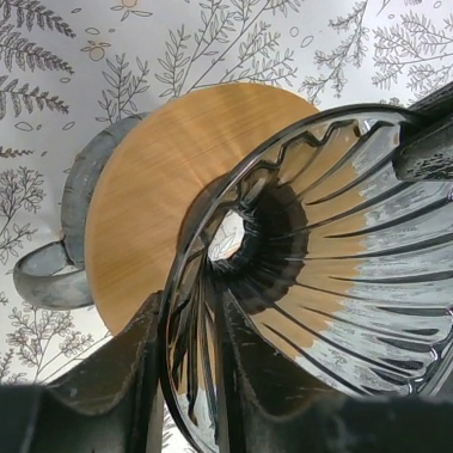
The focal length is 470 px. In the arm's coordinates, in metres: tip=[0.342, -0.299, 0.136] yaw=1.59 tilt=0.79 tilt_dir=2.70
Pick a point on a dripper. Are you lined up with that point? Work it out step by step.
Dripper: at (371, 265)
Spot straight below the gripper: (165, 288)
Error right in the picture ~ 0.069 m
Error up in the picture ~ 0.008 m
Picture right, in the arm's axes = (cos(yaw), sin(yaw)) = (cos(1.59), sin(1.59)) = (-0.019, 1.000)
Picture up, in the arm's axes = (-sin(yaw), cos(yaw)) = (-1.000, -0.019)
Move = error right * picture right + error up * picture up = 0.069 * (-0.019, 1.000) + 0.008 * (-1.000, -0.019) = (-0.009, 0.069) m
Target = tip + move = (0.342, -0.299) + (-0.009, 0.069) = (0.333, -0.230) m
Distance to move = sqrt((-0.009)**2 + 0.069**2) = 0.070 m
Lined up (within 0.02 m)? 0.070 >= 0.02, so no
